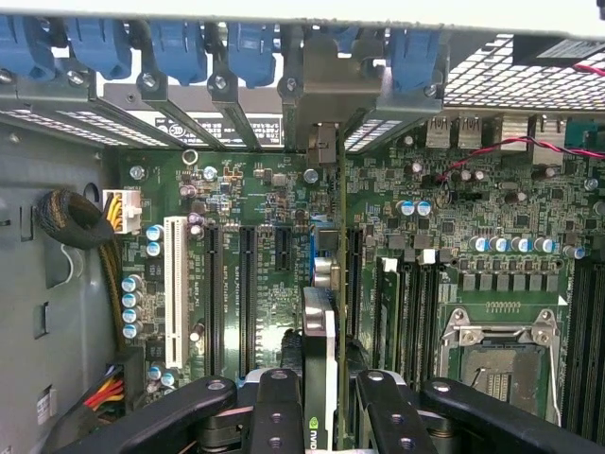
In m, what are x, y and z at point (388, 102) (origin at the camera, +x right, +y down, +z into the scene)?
(0.026, -0.038, 0.109)

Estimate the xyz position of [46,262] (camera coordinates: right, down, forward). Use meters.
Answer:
(-0.112, 0.014, 0.162)

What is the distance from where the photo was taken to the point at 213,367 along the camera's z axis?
224mm

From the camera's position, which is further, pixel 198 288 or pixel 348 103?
pixel 198 288

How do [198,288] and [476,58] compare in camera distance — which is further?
[198,288]

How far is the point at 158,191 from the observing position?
215mm

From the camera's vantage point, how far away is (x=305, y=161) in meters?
0.217

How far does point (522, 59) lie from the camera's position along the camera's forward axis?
3.54 inches

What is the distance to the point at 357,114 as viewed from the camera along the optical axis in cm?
12.3

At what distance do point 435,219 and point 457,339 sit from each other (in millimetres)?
75

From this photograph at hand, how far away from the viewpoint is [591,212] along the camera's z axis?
226 mm

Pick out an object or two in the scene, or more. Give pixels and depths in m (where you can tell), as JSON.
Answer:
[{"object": "green motherboard", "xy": [256, 189], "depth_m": 0.217}, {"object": "empty CPU socket", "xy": [495, 356], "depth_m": 0.229}, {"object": "gpu", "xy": [319, 332]}]

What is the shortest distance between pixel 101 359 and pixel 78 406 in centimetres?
3.6

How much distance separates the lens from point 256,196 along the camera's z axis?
218 millimetres

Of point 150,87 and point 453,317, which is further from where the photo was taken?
point 453,317

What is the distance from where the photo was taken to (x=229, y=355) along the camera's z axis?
224mm

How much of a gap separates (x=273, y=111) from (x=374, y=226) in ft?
0.376

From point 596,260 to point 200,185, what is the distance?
23.6cm
